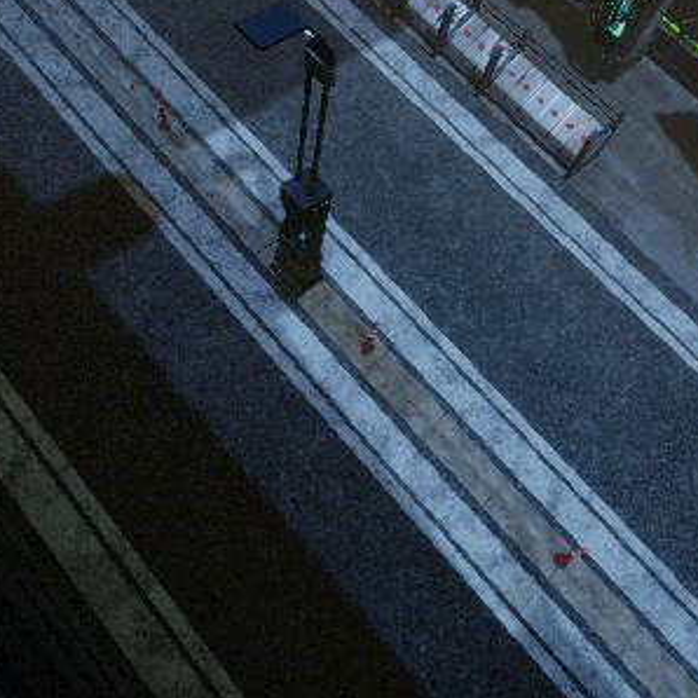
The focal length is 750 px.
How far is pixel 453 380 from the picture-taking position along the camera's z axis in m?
11.3

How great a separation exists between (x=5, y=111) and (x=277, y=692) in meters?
9.38

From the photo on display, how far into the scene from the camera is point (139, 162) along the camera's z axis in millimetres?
12081

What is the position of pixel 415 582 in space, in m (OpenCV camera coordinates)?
(0.92, 2.93, 10.26)

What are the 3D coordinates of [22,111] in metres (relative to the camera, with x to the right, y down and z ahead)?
(-5.18, -3.86, 12.19)

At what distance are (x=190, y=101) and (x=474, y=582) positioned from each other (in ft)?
28.7

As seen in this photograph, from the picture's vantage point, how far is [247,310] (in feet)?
37.3

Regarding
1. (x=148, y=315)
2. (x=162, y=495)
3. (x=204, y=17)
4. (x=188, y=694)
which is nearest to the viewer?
(x=188, y=694)

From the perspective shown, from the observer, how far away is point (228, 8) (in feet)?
44.3

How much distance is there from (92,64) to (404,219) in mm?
5904

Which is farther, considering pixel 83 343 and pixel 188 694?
pixel 83 343

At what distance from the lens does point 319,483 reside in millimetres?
10587

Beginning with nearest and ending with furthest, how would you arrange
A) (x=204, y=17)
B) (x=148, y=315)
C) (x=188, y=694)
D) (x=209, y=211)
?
(x=188, y=694), (x=148, y=315), (x=209, y=211), (x=204, y=17)

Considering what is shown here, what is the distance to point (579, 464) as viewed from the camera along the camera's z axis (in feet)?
36.3

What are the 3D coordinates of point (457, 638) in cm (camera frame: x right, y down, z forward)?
(143, 357, 1007)

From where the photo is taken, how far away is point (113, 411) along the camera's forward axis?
1065 cm

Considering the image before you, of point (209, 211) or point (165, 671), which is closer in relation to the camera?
point (165, 671)

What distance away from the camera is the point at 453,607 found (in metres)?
10.2

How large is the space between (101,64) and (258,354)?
5.90 m

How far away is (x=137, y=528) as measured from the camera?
10.2 meters

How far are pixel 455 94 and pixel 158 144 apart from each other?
17.7 feet

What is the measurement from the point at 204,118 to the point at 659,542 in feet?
31.8
